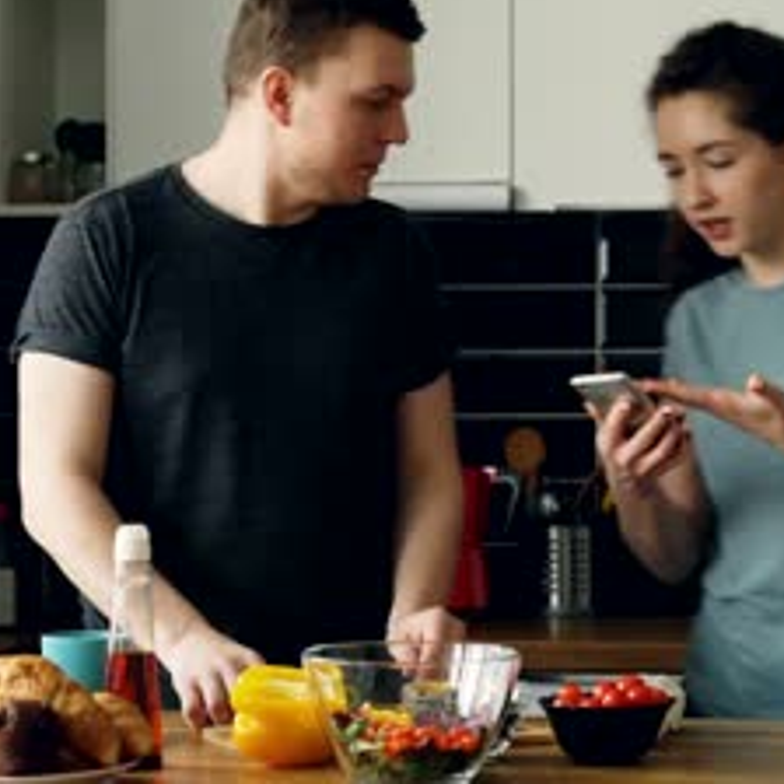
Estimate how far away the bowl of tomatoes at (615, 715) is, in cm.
184.8
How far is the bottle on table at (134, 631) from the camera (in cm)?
182.0
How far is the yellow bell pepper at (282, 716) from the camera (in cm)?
181.2
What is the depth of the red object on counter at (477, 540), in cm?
381.0
